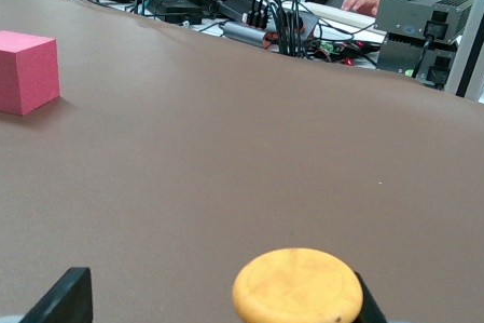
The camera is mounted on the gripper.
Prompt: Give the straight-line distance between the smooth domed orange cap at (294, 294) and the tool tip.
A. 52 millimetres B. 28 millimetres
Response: A. 52 millimetres

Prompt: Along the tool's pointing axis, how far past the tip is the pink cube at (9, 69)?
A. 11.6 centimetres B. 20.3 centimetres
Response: B. 20.3 centimetres

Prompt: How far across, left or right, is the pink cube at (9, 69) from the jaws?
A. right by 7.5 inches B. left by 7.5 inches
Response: B. left by 7.5 inches

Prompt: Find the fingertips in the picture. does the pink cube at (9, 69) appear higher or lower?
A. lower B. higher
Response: B. higher

